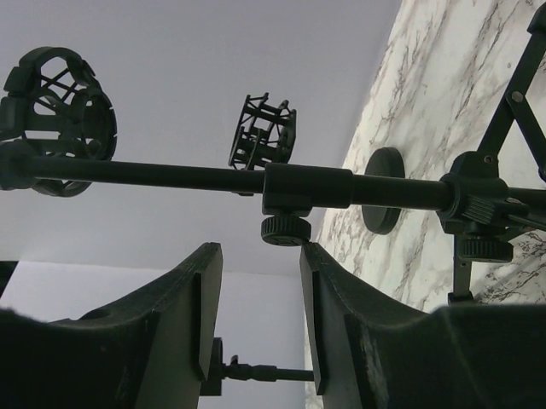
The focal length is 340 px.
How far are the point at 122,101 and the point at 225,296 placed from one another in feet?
2.22

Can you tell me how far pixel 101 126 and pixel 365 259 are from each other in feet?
1.25

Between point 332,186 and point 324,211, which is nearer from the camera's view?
point 332,186

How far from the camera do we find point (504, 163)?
0.22 m

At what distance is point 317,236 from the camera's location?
887 millimetres

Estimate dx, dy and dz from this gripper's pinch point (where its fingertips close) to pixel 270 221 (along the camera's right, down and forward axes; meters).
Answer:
(0.004, -0.013, 0.001)

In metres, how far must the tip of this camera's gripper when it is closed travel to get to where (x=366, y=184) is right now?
0.06

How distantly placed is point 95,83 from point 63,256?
95.9 centimetres

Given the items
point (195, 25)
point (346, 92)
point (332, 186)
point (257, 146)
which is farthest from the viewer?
point (346, 92)

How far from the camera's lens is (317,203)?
155mm

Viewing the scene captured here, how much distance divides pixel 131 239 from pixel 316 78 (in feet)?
2.26

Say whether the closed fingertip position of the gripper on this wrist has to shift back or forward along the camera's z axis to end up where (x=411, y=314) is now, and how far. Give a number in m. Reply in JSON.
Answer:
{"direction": "back", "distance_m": 0.079}

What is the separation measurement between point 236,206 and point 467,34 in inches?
24.60

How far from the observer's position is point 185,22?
0.47 meters

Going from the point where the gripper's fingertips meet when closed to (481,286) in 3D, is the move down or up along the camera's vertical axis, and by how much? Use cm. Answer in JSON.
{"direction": "down", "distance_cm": 3.7}

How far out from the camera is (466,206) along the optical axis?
0.499 feet

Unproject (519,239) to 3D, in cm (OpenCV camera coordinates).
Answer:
(14.9, 2.0, 20.1)

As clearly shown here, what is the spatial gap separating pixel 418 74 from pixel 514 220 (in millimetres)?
267

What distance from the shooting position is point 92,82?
242 mm

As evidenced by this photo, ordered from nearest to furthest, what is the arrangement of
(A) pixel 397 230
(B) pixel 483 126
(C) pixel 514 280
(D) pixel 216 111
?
(C) pixel 514 280
(B) pixel 483 126
(A) pixel 397 230
(D) pixel 216 111

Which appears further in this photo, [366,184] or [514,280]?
[514,280]

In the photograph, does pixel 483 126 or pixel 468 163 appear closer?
pixel 468 163

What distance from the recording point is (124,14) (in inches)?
18.40

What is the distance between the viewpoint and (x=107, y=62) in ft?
1.73

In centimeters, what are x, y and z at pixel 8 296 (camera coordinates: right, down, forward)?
(-77.2, 26.2, 95.7)

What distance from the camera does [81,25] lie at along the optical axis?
0.48m

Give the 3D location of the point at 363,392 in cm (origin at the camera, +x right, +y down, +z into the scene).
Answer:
(1.6, 3.4, 6.0)
